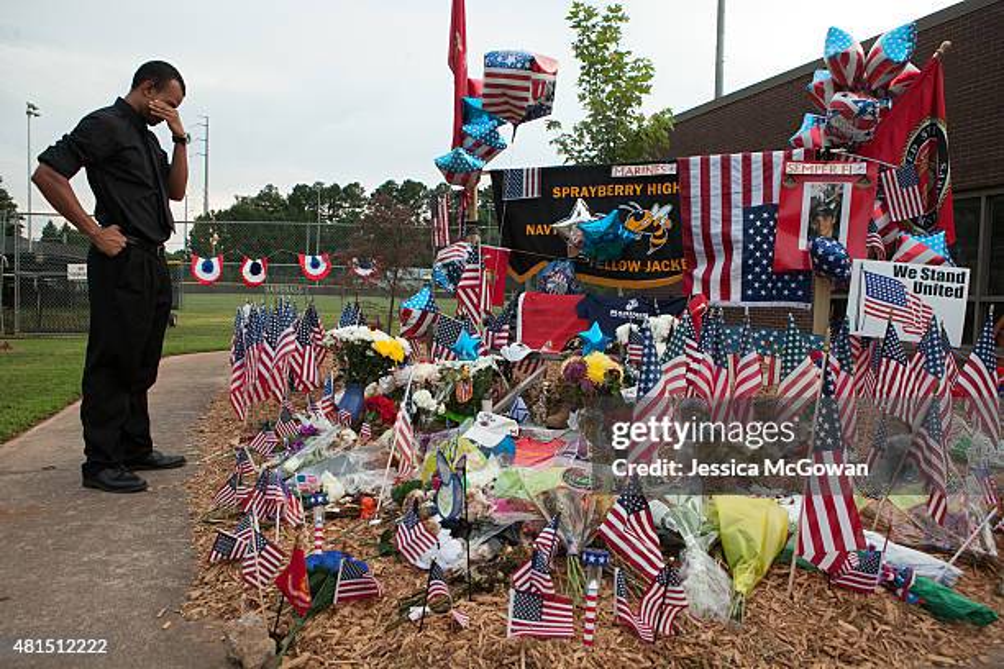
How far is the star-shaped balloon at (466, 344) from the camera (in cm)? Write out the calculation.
Opposite edges: (465, 328), (465, 360)
Physical size ≈ 25.2 cm
Size in the image = 360 − 328 = 32 px
Focal length ≈ 770 px
Depth = focal length × physical size ÷ size in the image = 770 × 25.2 ÷ 32 = 606.4 cm
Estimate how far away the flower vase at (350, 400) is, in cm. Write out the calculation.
Opposite edges: (350, 383), (350, 424)
Physical size ≈ 30.2 cm
Size in the image = 424 − 383 = 41 px
Depth = focal length × physical size ÷ size in the image = 770 × 30.2 ÷ 41 = 567.2 cm
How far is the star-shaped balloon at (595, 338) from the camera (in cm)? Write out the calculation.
Opposite edges: (582, 354), (606, 335)
Physical size ≈ 25.3 cm
Size in the image = √((606 − 582)² + (354 − 335)²) = 31 px
Depth = focal length × physical size ÷ size in the image = 770 × 25.3 ÷ 31 = 628.4 cm
